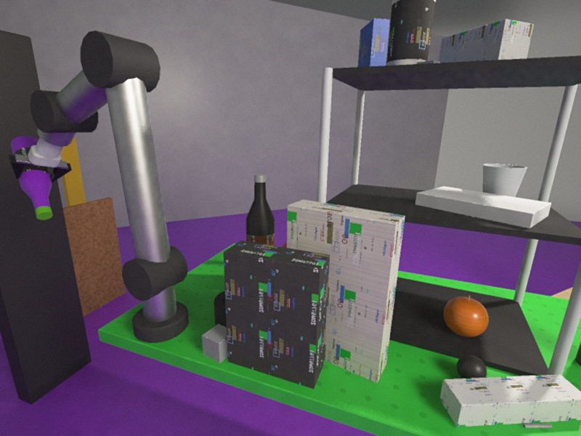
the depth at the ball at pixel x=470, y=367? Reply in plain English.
About 21.1 inches.
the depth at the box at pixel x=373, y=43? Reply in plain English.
About 22.5 inches.
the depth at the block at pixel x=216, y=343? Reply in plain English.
About 22.8 inches.
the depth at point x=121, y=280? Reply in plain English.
About 85.0 inches.
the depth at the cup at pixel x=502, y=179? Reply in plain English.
About 25.9 inches.
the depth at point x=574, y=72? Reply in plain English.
About 19.5 inches.
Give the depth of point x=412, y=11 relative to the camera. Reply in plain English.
Point x=412, y=11 sits about 25.9 inches away.
